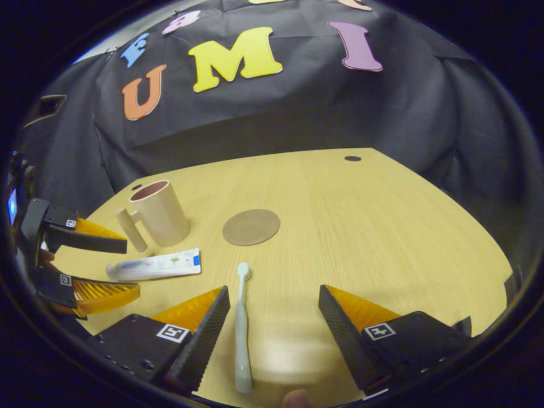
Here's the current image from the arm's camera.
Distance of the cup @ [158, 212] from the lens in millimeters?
225 mm
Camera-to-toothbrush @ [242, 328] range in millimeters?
123 mm
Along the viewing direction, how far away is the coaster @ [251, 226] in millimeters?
273 mm
